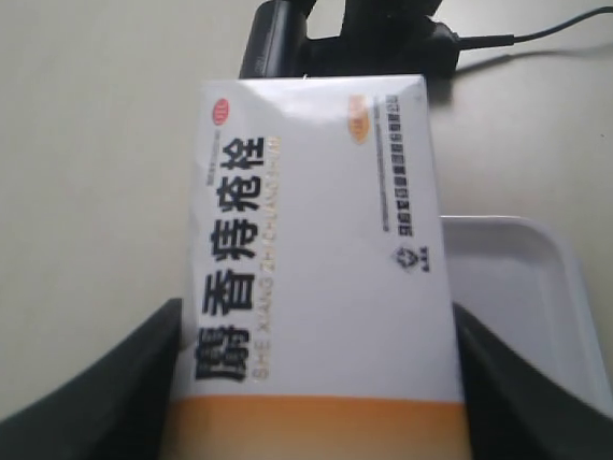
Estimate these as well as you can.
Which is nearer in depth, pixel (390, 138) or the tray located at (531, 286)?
pixel (390, 138)

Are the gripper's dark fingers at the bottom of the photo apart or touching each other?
Apart

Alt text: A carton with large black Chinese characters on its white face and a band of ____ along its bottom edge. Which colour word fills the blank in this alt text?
Orange

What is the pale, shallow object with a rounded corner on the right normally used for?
It is normally used for holding or carrying items.

